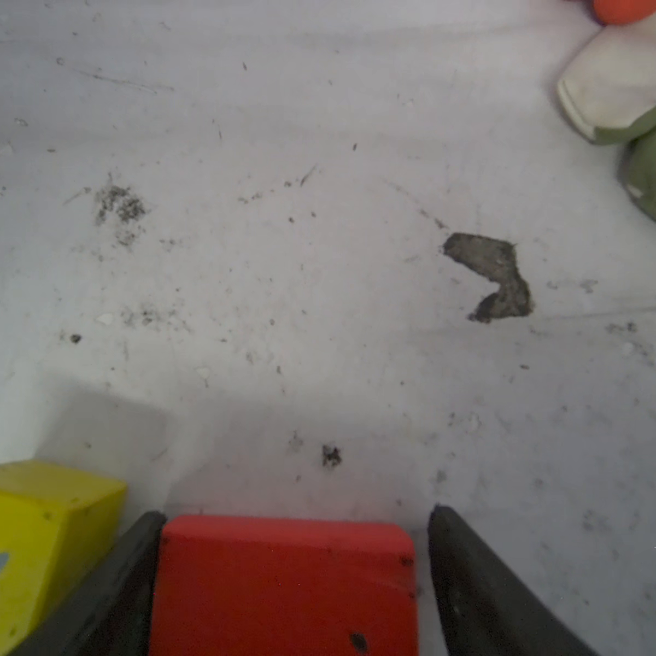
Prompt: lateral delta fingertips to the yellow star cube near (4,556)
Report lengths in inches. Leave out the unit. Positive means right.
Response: -2.2

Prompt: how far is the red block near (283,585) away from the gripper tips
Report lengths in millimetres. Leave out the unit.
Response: 13

